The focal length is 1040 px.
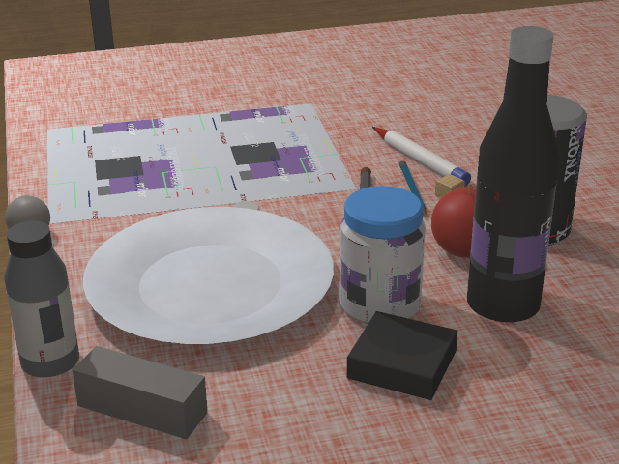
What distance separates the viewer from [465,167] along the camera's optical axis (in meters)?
1.061

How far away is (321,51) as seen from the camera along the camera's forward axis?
4.392 ft

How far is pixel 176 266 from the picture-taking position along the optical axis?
90.0cm

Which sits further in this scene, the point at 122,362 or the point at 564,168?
the point at 564,168

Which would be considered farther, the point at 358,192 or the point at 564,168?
the point at 564,168

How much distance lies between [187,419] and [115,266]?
215 millimetres

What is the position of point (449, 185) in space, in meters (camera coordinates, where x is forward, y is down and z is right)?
(0.994, -0.045, 0.133)

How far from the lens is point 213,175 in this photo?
1.051m

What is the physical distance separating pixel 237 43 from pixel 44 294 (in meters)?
0.694

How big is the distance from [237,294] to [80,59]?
581mm

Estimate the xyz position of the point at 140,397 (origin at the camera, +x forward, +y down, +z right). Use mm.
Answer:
(717, 114, -116)

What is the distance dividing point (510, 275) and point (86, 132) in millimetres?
536

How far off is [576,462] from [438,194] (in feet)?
1.207

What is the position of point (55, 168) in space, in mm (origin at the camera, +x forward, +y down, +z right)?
(1066, -65, -260)

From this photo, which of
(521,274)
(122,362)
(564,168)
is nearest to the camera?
(122,362)

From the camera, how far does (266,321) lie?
814 millimetres

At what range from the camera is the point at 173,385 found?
0.718 metres

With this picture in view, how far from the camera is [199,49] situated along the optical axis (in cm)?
134.8

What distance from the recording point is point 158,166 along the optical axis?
1068 mm

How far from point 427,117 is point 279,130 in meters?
0.168

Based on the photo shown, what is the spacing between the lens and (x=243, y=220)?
0.946 m

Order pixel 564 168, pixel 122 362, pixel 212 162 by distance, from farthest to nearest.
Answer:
pixel 212 162 → pixel 564 168 → pixel 122 362
